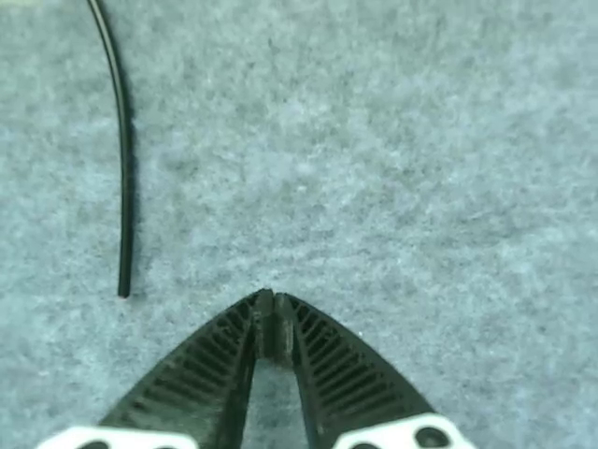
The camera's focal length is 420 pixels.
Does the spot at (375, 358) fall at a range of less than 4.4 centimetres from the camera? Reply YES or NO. NO
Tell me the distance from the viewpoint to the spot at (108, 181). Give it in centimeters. Roughly 12.5 centimetres.
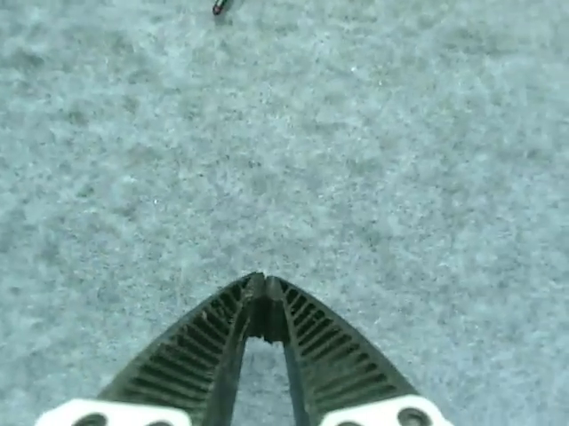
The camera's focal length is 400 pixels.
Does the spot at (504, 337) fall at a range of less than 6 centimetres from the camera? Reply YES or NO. NO
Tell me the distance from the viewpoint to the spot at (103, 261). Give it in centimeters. Roughly 13.9 centimetres.
